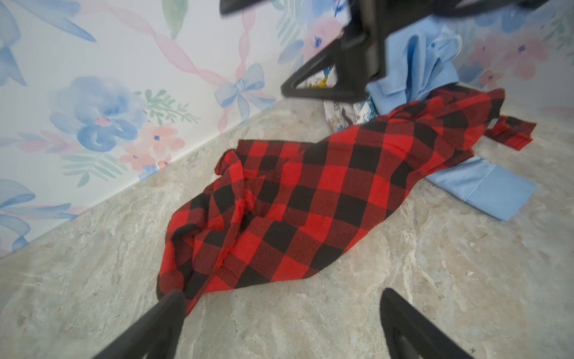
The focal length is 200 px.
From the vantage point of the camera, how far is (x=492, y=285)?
264 millimetres

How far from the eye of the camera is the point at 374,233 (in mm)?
332

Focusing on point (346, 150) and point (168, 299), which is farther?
point (346, 150)

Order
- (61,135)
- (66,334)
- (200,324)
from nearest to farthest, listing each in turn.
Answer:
(200,324)
(66,334)
(61,135)

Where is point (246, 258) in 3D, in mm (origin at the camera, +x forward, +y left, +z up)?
(305, 57, -108)

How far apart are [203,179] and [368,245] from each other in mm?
370

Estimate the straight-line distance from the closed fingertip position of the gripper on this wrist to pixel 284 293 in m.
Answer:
0.238

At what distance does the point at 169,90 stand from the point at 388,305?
528 millimetres

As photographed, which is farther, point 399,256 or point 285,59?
point 285,59

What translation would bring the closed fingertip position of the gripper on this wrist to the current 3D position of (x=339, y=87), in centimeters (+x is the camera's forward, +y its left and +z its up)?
(10.6, -5.6, 13.9)

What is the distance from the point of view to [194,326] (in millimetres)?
303

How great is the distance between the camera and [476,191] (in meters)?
0.319

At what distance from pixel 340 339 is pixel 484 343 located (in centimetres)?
16.4

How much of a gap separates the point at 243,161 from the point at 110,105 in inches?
11.17

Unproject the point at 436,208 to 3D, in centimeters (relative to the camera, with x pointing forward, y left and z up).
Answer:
(33.7, -25.5, -4.1)

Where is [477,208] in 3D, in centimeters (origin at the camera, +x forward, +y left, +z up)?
(32.4, -31.3, -4.0)

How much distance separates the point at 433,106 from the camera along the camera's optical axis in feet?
1.215

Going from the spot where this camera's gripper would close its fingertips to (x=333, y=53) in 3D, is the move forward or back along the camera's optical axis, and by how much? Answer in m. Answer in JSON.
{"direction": "forward", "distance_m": 0.116}

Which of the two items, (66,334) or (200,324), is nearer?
(200,324)

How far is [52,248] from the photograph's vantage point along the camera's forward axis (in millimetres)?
435

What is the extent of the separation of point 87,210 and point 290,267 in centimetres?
53.7

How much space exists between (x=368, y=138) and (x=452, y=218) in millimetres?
181

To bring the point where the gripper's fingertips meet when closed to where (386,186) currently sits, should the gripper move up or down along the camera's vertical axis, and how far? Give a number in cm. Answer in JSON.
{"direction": "up", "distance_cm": 4.5}

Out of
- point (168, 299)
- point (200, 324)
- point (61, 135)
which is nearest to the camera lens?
point (168, 299)

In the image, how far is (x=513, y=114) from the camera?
1.364ft

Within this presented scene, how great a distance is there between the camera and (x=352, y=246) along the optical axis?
0.301 m

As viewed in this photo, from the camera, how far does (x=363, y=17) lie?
0.135 meters
